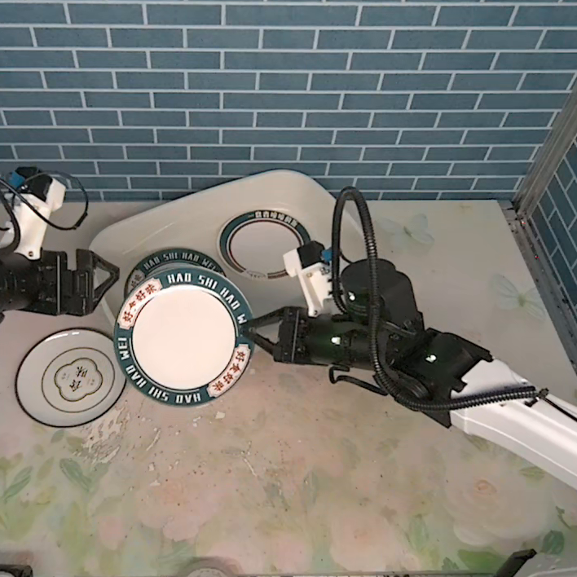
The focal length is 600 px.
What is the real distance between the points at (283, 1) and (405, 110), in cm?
31.6
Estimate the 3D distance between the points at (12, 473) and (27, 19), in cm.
70.3
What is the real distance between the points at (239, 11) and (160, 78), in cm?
18.2
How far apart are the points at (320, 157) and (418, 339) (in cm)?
63.7
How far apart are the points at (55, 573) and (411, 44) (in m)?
0.966
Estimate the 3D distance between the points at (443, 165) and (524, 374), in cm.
43.5
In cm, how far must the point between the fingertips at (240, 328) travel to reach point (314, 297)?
11.0
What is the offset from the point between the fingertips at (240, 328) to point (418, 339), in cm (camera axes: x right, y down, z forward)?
17.7, -0.7, -14.9
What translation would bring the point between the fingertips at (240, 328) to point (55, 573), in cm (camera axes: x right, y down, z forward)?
-24.6, 33.1, 3.6
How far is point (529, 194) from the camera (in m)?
1.241
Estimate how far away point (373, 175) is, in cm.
122.1
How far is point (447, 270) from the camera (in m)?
1.137
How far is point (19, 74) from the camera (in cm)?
104.7
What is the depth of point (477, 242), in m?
1.200
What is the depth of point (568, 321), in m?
1.124
